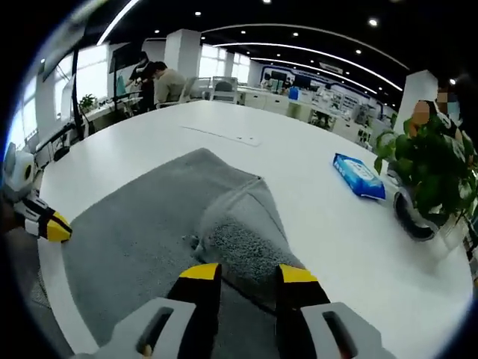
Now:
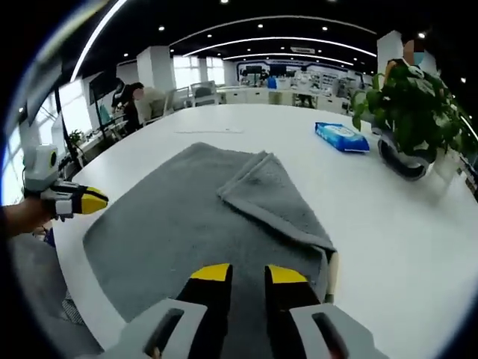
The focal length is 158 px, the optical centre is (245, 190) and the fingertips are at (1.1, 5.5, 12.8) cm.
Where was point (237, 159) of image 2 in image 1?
[237, 182]
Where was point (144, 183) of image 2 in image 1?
[135, 184]
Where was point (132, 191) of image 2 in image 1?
[122, 190]
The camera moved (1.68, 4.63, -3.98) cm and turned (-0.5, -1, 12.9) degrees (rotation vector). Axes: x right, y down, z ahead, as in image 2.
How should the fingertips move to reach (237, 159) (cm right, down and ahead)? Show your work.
Match in image 1: (237, 182)
Lens distortion: small
Without the rotation = (237, 182) rotated by (0.5, 1, -12.9) degrees = (238, 182)
Disparity in y = 182 − 159 = 23 px
Pixels from centre = 182 − 190 = -8 px
Depth = (focal length × move down − pixels from centre × move ahead) / disparity = (158 × 4.63 − (-8) × (-3.98)) / 23 = (731.54 − 31.84) / 23 = 699.7 / 23 = 30.4 cm
Right of the camera = (x − centre x) × depth / focal length = (237 − 245) × 30.4 / 158 = -1.5 cm
Down from the camera = (y − centre y) × depth / focal length = (159 − 190) × 30.4 / 158 = -6.0 cm
From the fingertips = (right, down, depth) − fingertips = (-1.5, -6.0, 30.4) − (1.1, 5.5, 12.8) = (-2.6, -11.5, 17.6) cm
Would the fingertips close on that exact spot? no
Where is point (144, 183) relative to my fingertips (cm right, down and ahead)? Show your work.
Match in image 1: (135, 184)
Lens distortion: too large to triangulate
Depth ≈ 26.9 cm
Right of the camera ≈ -20.2 cm
Down from the camera ≈ -1.4 cm
From the fingertips = (right, down, depth) − fingertips = (-20.2, -1.4, 26.9) − (1.1, 5.5, 12.8) = (-21.3, -6.9, 14.1) cm
Would the fingertips close on that exact spot? no
